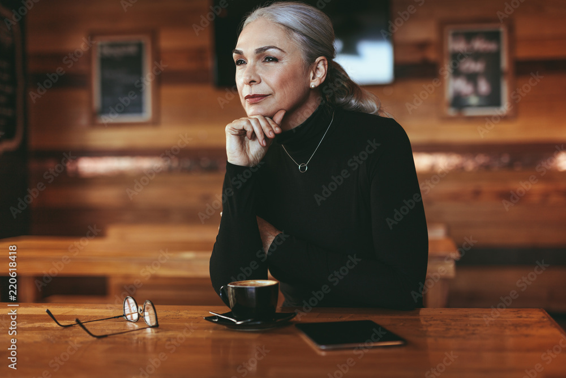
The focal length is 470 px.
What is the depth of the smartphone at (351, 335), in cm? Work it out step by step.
Edges: (295, 325), (405, 343)
True span across the view ≈ 20.1 cm
Span in pixels = √((405 - 295)² + (343 - 325)²) = 111 px
Depth = focal length × true span / span in pixels = 470 × 20.1 / 111 = 85.1 cm
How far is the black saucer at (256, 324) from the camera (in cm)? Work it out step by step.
Edges: (204, 318), (293, 318)
True span across the view ≈ 17.5 cm
Span in pixels = 293 - 204 = 89 px
Depth = focal length × true span / span in pixels = 470 × 17.5 / 89 = 92.4 cm
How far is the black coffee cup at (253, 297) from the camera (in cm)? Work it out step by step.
Edges: (220, 296), (278, 294)
True span across the view ≈ 11.6 cm
Span in pixels = √((278 - 220)² + (296 - 294)²) = 58 px
Depth = focal length × true span / span in pixels = 470 × 11.6 / 58 = 94.0 cm
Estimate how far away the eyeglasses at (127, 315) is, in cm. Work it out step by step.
Edges: (57, 325), (156, 309)
True span across the view ≈ 21.1 cm
Span in pixels = √((156 - 57)² + (325 - 309)²) = 100 px
Depth = focal length × true span / span in pixels = 470 × 21.1 / 100 = 99.2 cm
